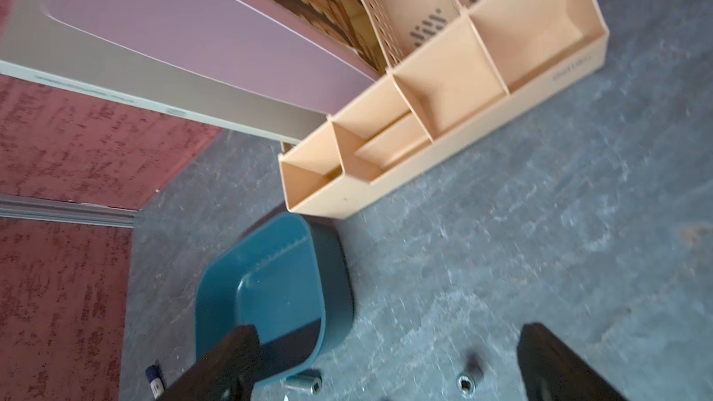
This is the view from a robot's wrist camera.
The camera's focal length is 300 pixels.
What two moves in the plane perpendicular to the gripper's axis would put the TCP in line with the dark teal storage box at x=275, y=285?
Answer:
16.1 cm left and 24.5 cm down.
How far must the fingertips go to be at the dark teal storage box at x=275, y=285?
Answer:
39.3 cm.
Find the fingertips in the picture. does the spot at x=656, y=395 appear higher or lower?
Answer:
Lower.
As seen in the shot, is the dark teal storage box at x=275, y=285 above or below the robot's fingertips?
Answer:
Above.
